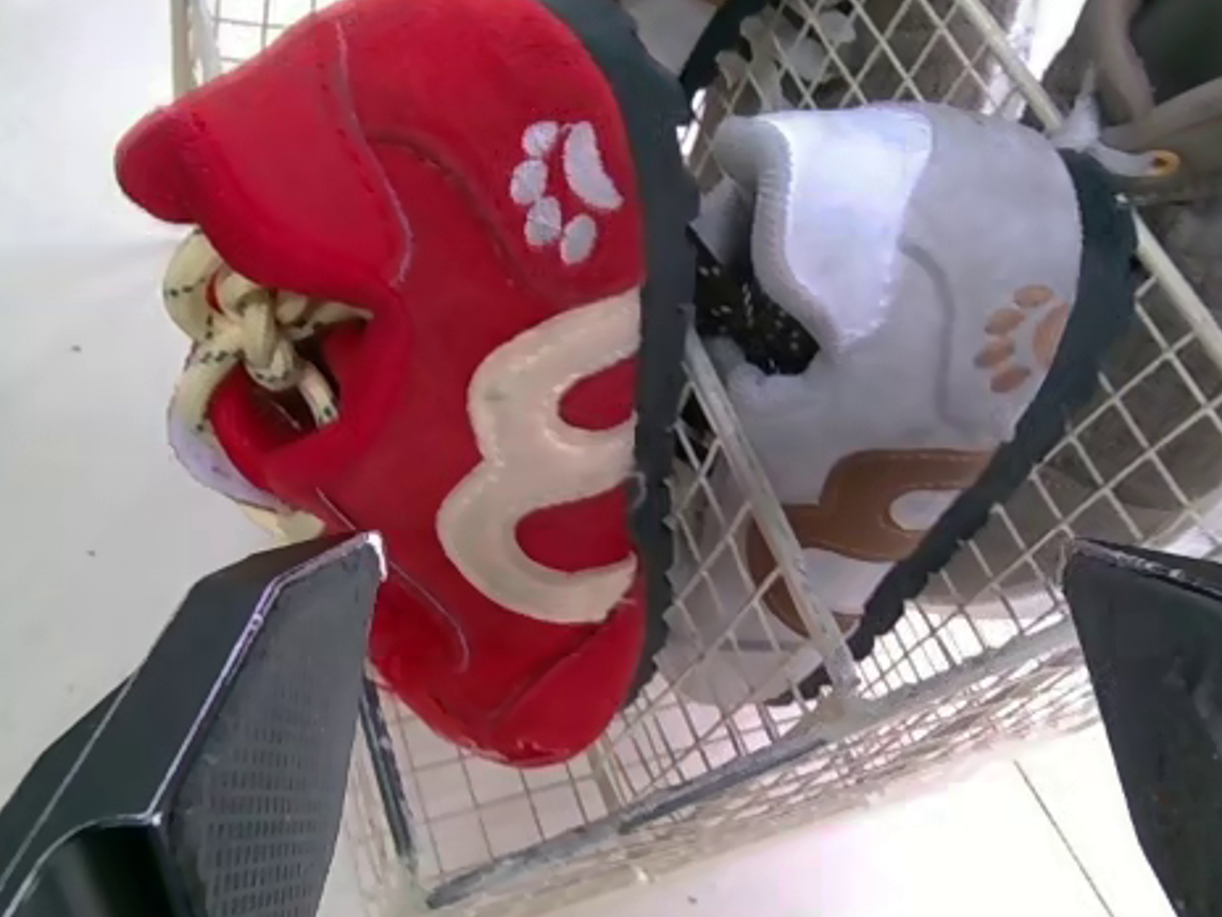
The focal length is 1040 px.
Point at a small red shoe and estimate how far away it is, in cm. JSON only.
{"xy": [427, 293], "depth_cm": 13.5}
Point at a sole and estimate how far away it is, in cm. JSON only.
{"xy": [649, 96], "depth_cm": 13.7}
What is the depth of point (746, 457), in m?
0.15
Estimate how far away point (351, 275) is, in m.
0.13
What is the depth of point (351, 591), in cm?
9.7
